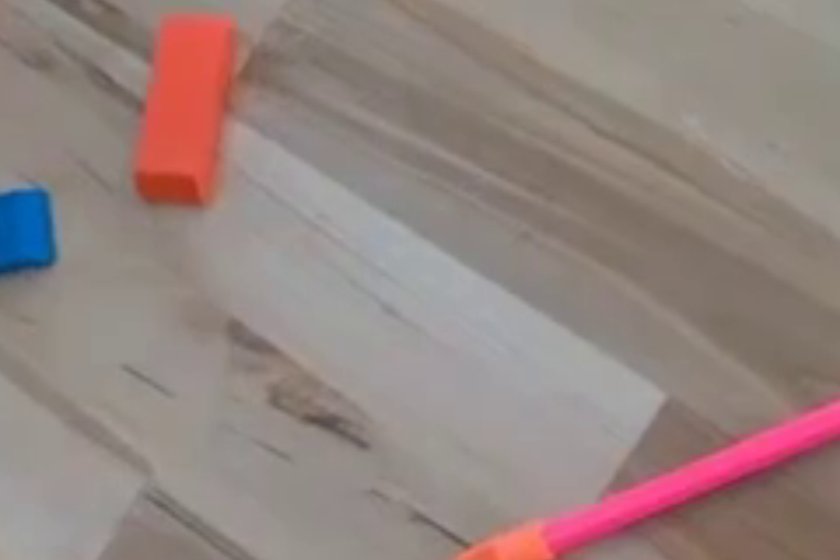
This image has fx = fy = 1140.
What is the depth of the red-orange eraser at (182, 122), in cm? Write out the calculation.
Real span ≈ 5.2 cm
Edge pixels: (171, 201), (199, 14)
Apparent span = √((199 − 171)² + (201 − 14)²) = 189 px
Distance = focal length × real span ÷ apparent span = 1140 × 5.2 ÷ 189 = 31.4 cm
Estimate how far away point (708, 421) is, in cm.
26.4
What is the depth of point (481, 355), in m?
0.280
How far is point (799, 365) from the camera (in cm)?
25.9
